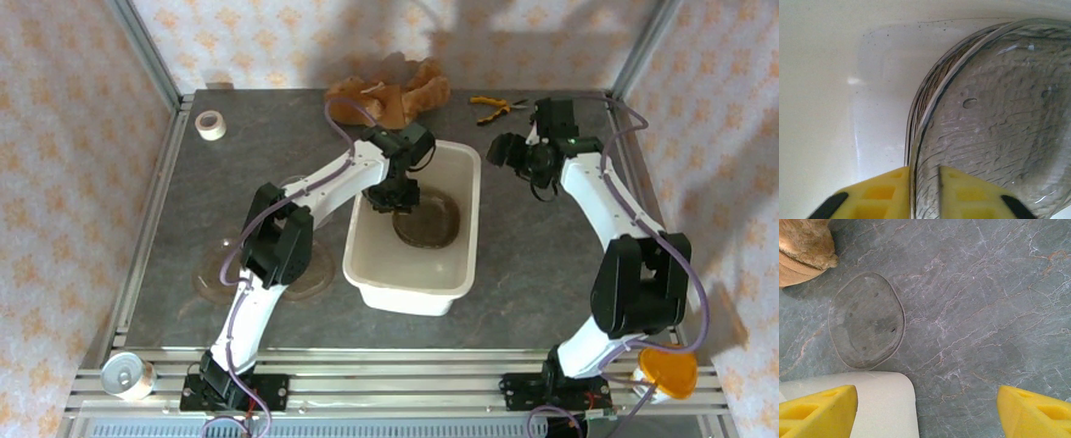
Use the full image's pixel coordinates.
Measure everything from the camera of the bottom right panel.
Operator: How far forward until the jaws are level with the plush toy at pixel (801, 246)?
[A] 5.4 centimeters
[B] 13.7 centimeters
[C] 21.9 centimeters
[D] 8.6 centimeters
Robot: C
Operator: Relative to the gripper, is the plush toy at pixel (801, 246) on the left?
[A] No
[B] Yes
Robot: B
